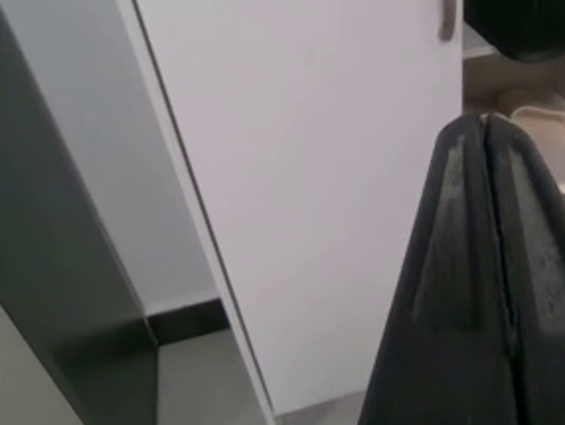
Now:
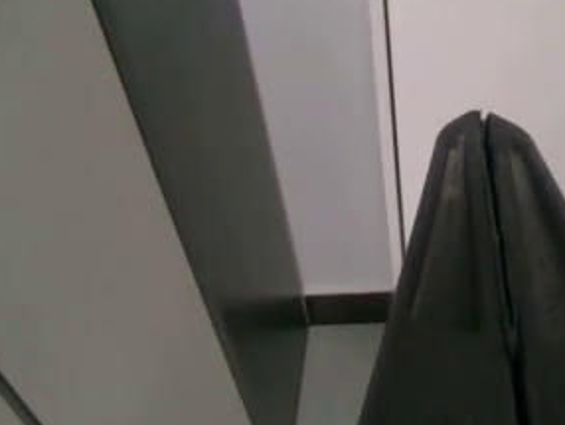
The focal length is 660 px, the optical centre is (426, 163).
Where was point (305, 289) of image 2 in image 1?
[146, 309]
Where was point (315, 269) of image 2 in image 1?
[151, 288]
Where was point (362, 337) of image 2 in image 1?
[212, 346]
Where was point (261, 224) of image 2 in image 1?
[77, 247]
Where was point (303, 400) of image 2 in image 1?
[162, 420]
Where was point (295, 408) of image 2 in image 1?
out of view
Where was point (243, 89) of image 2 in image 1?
[30, 114]
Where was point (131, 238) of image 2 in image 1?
out of view
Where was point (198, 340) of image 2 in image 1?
[20, 371]
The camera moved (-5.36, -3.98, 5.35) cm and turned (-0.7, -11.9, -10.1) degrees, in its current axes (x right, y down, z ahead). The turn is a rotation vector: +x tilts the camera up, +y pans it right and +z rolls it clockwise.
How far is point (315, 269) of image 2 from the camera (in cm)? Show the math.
In image 1: (151, 288)
Lens distortion: small
Without the rotation = (151, 288) rotated by (0.7, 11.9, 10.1) degrees = (285, 237)
Shift in y = 237 − 269 = -32 px
Pixels from centre = 237 − 163 = 74 px
Depth = (focal length × move down − pixels from centre × move ahead) / shift = (660 × (-3.98) − 74 × 5.35) / (-32) = (-2626.8 − 395.9) / (-32) = -3022.7 / (-32) = 94.5 cm
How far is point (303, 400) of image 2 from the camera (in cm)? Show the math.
In image 1: (162, 420)
Lens distortion: small
Without the rotation = (162, 420) rotated by (0.7, 11.9, 10.1) degrees = (274, 360)
Shift in y = 360 − 400 = -40 px
Pixels from centre = 360 − 163 = 197 px
Depth = (focal length × move down − pixels from centre × move ahead) / shift = (660 × (-3.98) − 197 × 5.35) / (-40) = (-2626.8 − 1053.95) / (-40) = -3680.75 / (-40) = 92.0 cm
